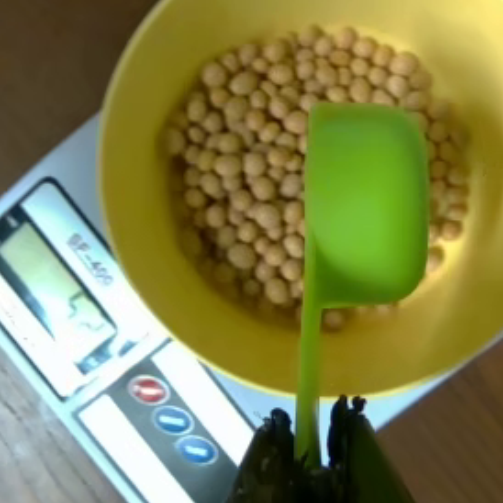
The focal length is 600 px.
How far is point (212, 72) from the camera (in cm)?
17.4
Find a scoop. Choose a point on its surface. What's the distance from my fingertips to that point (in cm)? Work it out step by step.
Where the fingertips would meet: at (294, 472), depth: about 9.5 cm
Scoop: at (364, 153), depth: about 11.4 cm
Ahead = object depth - fingertip depth = 11.4 - 9.5 = 1.9 cm
Right of the fingertips: about 1.3 cm
Down from the fingertips: about -5.4 cm
Total distance = sqrt(ahead^2 + right^2 + down^2) = sqrt(1.9^2 + 1.3^2 + (-5.4)^2) = 5.9 cm
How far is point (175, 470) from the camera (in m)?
0.224
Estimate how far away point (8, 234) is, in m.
0.217
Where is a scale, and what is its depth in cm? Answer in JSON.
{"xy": [160, 419], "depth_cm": 22.1}
